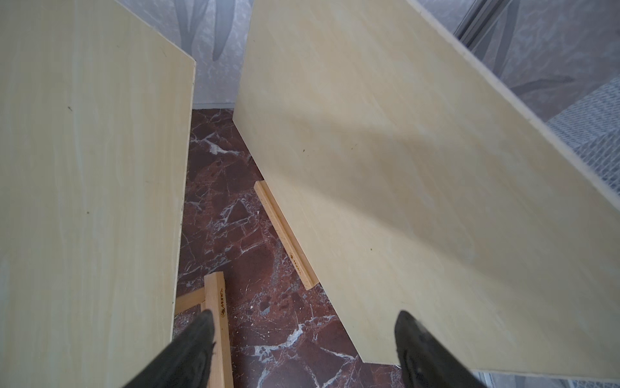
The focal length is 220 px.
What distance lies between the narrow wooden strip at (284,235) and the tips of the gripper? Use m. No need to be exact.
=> 0.27
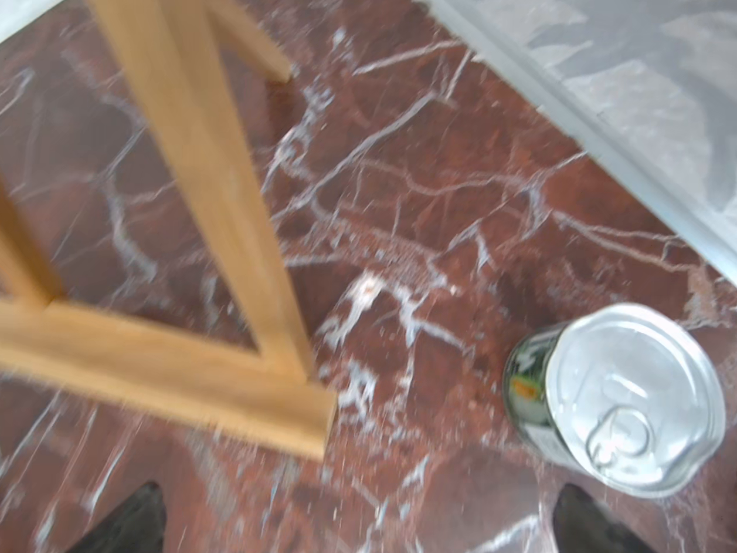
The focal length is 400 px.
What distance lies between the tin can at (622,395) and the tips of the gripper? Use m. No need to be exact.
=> 0.14
